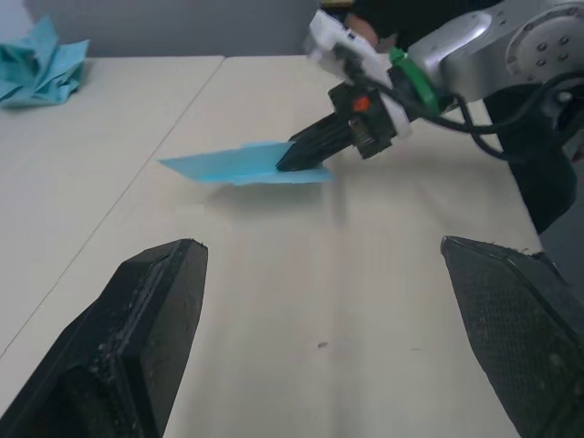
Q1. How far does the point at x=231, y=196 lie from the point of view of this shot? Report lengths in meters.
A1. Approximately 0.345 meters

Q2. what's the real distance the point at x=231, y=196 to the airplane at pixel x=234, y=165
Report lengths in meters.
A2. Approximately 0.047 meters

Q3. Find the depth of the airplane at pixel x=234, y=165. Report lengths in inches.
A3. Approximately 12.0 inches

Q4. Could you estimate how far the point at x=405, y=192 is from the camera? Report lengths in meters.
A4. Approximately 0.331 meters

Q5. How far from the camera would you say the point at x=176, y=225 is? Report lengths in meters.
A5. Approximately 0.323 meters

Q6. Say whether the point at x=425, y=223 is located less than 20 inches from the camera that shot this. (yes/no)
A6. Yes

